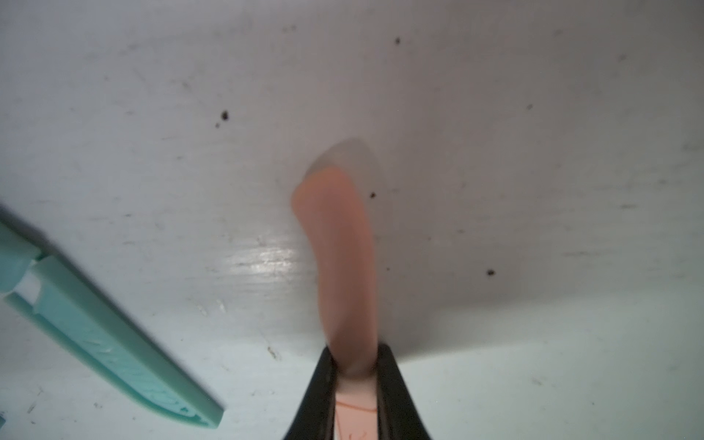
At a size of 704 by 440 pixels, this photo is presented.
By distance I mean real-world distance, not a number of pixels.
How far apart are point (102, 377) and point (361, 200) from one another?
0.117m

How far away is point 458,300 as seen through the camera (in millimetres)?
85

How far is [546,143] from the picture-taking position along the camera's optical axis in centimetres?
6.4

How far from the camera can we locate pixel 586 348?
0.092 metres

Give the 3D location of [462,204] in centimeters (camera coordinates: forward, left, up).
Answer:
(7.1, -3.1, 0.4)

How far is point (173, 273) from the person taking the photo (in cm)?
8.0

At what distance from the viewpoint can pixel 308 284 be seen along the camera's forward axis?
8.2cm

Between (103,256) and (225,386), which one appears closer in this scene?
(103,256)

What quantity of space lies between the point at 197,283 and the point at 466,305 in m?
0.091

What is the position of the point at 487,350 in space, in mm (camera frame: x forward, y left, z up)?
(94, -51, -47)

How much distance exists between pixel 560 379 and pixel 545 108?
0.331 ft

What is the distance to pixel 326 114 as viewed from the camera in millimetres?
61

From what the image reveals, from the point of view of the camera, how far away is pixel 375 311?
0.085m

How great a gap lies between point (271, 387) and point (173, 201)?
0.080 m

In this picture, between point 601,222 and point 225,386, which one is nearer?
point 601,222

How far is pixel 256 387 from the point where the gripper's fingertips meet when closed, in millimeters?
45

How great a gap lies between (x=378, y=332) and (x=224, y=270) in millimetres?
57

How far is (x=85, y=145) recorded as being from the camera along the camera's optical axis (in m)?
0.064

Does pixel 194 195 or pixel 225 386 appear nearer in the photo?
pixel 194 195

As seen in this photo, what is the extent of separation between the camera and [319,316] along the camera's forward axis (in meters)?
0.085

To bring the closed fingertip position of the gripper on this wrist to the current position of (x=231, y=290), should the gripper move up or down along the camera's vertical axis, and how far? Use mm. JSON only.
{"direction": "up", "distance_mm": 28}

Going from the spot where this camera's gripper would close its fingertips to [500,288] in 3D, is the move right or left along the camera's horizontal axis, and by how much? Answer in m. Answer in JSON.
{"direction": "right", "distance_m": 0.049}

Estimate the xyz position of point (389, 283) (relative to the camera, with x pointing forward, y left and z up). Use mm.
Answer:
(82, -12, -20)

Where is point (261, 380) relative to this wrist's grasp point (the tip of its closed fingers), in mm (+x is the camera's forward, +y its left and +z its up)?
(6, 38, -12)

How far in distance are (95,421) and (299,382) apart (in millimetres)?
99
